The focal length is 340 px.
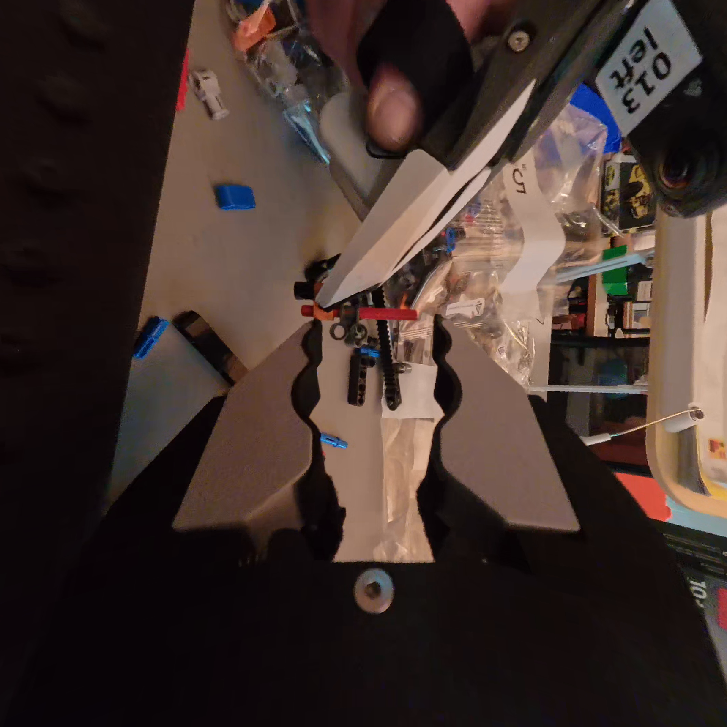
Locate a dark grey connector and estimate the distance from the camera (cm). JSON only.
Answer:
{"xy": [349, 312], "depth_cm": 13.8}

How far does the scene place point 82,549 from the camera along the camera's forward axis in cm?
10.4

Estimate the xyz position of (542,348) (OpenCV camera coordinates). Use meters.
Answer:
(0.320, -0.026, 0.592)

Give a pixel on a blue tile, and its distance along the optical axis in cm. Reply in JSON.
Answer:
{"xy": [235, 196], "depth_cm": 14.2}

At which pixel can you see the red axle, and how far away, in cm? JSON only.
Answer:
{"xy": [387, 313], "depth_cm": 13.7}

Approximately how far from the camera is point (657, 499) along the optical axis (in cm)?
122.5

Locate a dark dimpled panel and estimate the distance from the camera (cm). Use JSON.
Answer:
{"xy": [59, 212], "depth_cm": 9.1}

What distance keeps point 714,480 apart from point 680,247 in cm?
20.4

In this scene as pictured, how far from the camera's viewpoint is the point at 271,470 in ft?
0.24

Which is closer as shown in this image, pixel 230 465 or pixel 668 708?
pixel 668 708

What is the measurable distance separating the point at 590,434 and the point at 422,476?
3.981 feet

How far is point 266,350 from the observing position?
0.17m

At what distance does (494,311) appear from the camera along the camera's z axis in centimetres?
26.1

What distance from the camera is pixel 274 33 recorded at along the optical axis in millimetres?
148

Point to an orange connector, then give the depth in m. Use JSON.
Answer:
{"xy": [323, 313], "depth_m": 0.140}

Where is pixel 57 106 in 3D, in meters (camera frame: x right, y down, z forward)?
(-0.078, -0.066, 0.090)

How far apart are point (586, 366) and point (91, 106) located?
4.809ft

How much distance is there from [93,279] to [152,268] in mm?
32

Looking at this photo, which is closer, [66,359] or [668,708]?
[668,708]

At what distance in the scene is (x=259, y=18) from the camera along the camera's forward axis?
0.459 feet

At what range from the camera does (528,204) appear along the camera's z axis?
24.9 centimetres

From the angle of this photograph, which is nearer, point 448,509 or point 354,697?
point 354,697
